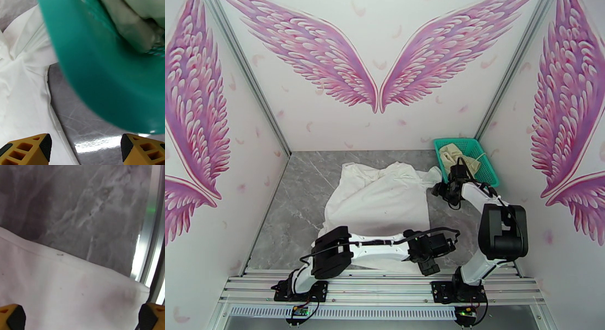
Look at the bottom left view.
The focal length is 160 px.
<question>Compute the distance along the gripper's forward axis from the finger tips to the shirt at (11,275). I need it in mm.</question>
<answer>Close to 49 mm.</answer>
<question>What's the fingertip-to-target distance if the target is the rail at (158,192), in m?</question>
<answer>The gap is 0.122 m.</answer>
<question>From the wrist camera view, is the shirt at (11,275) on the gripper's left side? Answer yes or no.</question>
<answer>Yes</answer>
